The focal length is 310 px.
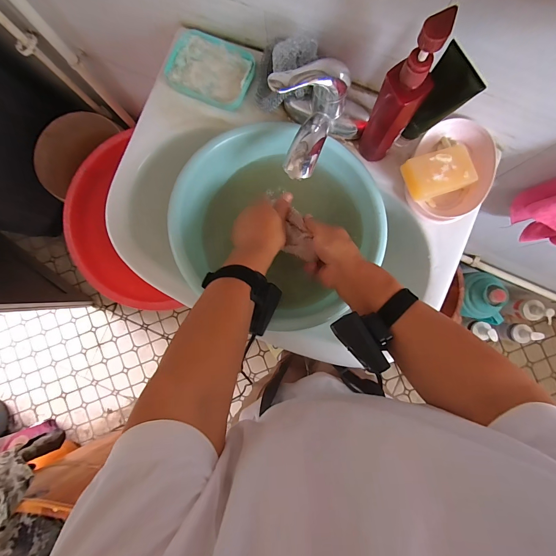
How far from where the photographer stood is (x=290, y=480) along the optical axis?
20.2cm

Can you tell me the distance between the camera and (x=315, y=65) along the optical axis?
41.0cm

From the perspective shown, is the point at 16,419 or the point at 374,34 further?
the point at 16,419

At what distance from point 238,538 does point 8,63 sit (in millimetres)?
1323

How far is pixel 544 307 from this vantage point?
3.433 feet

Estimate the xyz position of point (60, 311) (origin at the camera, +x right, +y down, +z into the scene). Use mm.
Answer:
(-925, 141, 1307)

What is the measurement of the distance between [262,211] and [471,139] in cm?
32.7

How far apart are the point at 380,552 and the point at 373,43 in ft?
1.693

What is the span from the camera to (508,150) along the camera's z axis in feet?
1.578

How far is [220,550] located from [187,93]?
0.561 metres

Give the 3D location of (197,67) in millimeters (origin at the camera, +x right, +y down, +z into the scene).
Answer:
(-131, -345, 504)

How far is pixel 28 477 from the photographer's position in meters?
0.732

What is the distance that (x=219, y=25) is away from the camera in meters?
0.485

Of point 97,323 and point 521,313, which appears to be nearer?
point 521,313

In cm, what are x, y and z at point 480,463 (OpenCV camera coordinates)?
(12.6, 11.6, 19.2)

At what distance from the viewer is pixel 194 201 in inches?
17.93

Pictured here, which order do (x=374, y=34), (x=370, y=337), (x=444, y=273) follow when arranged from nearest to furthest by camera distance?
(x=370, y=337)
(x=374, y=34)
(x=444, y=273)

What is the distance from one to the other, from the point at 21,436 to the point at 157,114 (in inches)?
51.41

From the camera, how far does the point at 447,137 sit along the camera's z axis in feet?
1.531

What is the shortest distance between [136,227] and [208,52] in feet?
1.009

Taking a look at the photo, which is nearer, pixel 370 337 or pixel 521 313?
pixel 370 337

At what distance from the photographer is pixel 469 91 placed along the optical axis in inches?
13.36

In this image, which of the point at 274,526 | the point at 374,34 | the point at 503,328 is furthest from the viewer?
the point at 503,328
